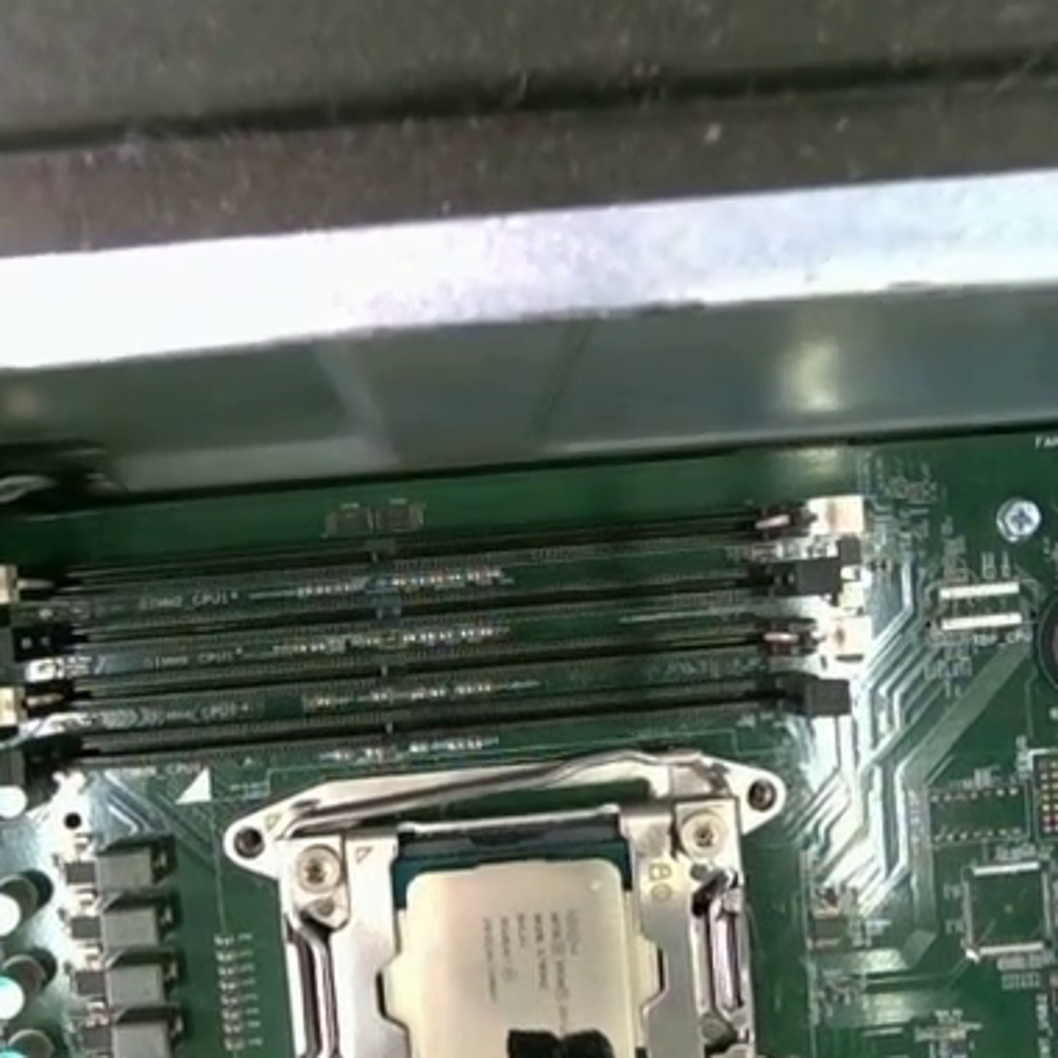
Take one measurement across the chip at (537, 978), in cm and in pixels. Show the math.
Physical span ~ 4.8 cm
Endpoints: (385, 998), (653, 963)
Apparent span = sqrt((653 - 385)**2 + (998 - 963)**2) = 270 px
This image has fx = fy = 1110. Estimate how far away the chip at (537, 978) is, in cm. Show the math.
Depth = focal length * physical span / apparent span = 1110 * 4.8 / 270 = 19.7 cm
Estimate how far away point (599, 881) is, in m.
0.196
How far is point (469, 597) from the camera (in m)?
0.201
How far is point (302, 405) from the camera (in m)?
0.151
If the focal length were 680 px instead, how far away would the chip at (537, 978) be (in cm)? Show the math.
Depth = focal length * physical span / apparent span = 680 * 4.8 / 270 = 12.1 cm
